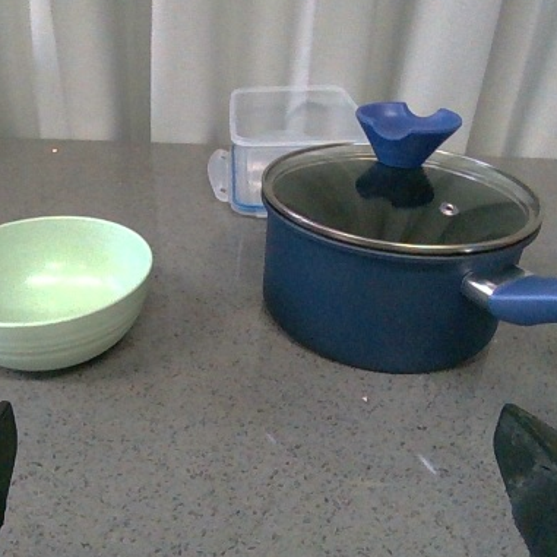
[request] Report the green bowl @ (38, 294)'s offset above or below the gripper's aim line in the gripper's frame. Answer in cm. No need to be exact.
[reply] 14 cm down.
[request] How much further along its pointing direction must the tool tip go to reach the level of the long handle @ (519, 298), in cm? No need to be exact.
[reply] Approx. 17 cm.
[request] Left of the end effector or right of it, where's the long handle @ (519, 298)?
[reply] Right.
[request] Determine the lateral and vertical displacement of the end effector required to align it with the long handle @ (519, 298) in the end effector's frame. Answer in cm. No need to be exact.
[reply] 15 cm right, then 8 cm down.
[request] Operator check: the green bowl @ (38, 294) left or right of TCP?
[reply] Left.
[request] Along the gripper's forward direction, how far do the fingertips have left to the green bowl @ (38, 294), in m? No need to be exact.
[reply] Approx. 0.27 m.
